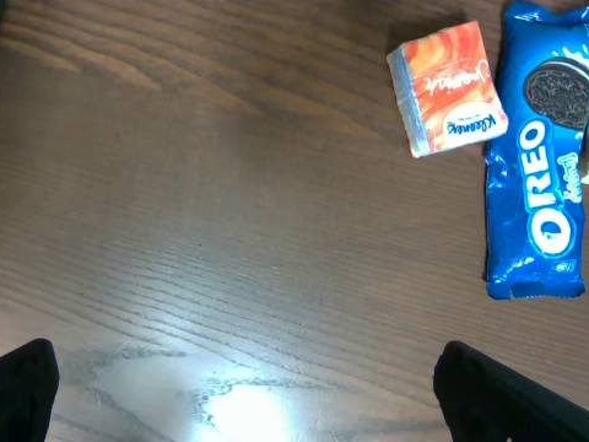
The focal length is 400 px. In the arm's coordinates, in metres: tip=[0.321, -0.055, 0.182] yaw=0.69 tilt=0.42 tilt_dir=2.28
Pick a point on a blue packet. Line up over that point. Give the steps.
Blue packet: at (547, 87)
Going straight down, the gripper lands at: (244, 258)
Gap right in the image ≈ 0.185 m
Gap up in the image ≈ 0.112 m
Image right, in the arm's axes = (cos(yaw), sin(yaw)) = (cos(0.69), sin(0.69)) = (0.771, 0.637)
Image up, in the arm's axes = (-sin(yaw), cos(yaw)) = (-0.637, 0.771)
Move = gap right * image right + gap up * image up = 0.185 * (0.771, 0.637) + 0.112 * (-0.637, 0.771) = (0.071, 0.204) m
Goal = tip + move = (0.321, -0.055) + (0.071, 0.204) = (0.392, 0.149) m
Distance to move = sqrt(0.071^2 + 0.204^2) = 0.216 m
Lined up before moving (within 0.02 m)? 0.216 >= 0.02, so no
